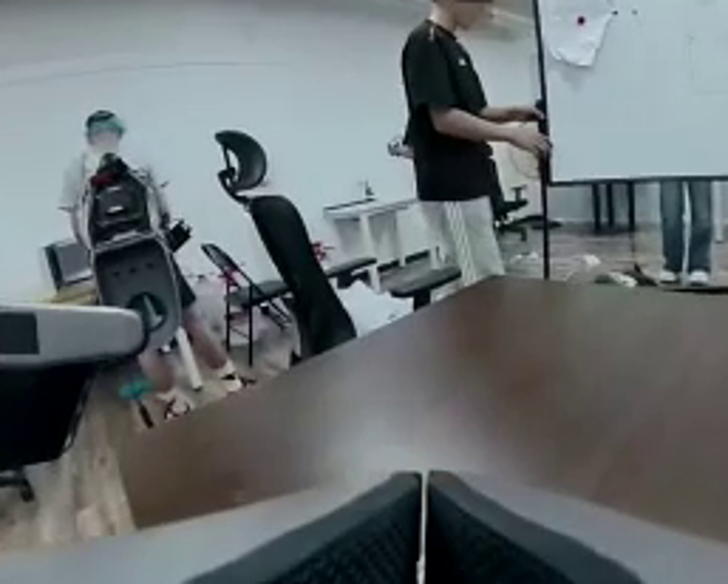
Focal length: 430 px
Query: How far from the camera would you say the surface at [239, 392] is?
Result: 62.1 centimetres
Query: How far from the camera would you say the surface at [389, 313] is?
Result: 153.9 centimetres
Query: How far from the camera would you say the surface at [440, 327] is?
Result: 71.4 centimetres
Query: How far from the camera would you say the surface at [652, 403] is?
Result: 38.3 centimetres
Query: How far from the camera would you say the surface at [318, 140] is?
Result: 362.7 centimetres
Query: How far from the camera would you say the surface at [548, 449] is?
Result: 36.8 centimetres
